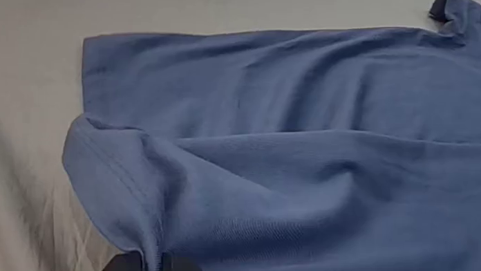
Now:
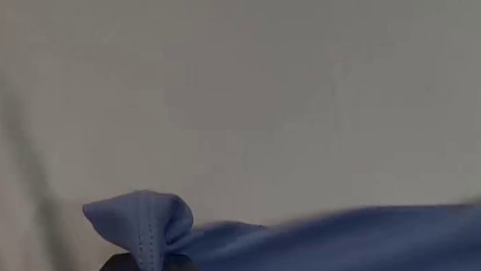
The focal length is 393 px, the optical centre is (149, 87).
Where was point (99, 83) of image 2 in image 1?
[90, 94]
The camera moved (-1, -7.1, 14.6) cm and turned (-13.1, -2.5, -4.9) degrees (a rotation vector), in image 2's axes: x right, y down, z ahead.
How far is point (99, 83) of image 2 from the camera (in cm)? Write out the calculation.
Match in image 1: (90, 94)
Lens distortion: small
Corrected for the turn = (90, 94) rotated by (13.1, 2.5, 4.9) degrees = (110, -1)
Disparity in y = -1 - 83 = -84 px
Pixels from centre = -1 - 87 = -88 px
Depth = (focal length · move down - pixels from centre · move ahead) / disparity = (393 · (-7.1) - (-88) · 14.6) / (-84) = (-2790.3 - (-1284.8)) / (-84) = -1505.5 / (-84) = 17.9 cm
